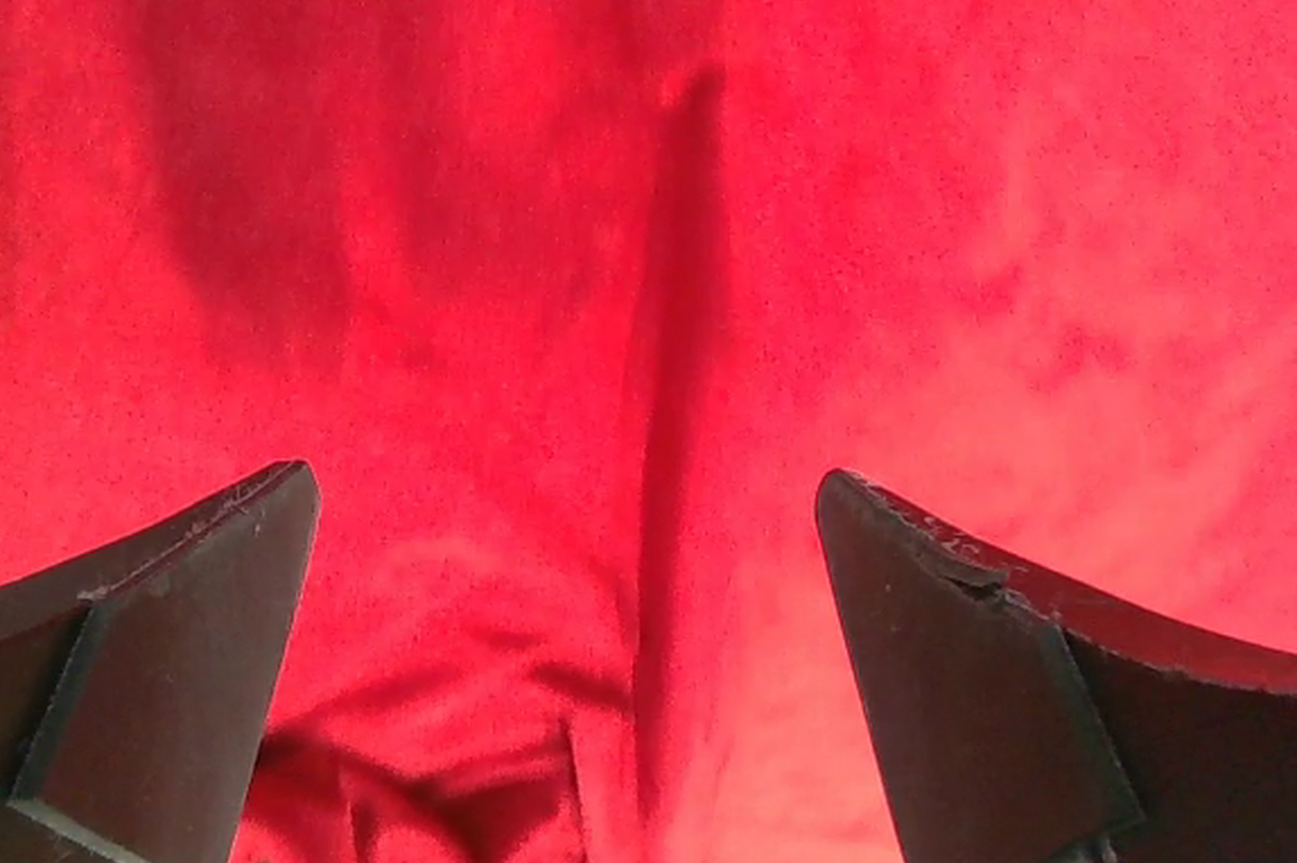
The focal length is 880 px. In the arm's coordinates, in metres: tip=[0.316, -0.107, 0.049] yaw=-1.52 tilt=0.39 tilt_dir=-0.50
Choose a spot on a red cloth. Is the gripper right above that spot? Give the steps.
Red cloth: pixel (581, 190)
Going straight down, the gripper lands at: (528, 380)
Error right in the image ≈ 0.010 m
Error up in the image ≈ 0.040 m
Image right, in the arm's axes = (cos(yaw), sin(yaw)) = (cos(-1.52), sin(-1.52)) = (0.051, -0.999)
Image up, in the arm's axes = (-sin(yaw), cos(yaw)) = (0.999, 0.051)
Move = error right × image right + error up × image up = 0.010 × (0.051, -0.999) + 0.040 × (0.999, 0.051) = (0.040, -0.008) m
New position = tip + move = (0.316, -0.107) + (0.040, -0.008) = (0.356, -0.115) m
Length of the move = √(0.040² + (-0.008)²) = 0.041 m
Lined up (within 0.02 m)? 0.041 ≥ 0.02, so no
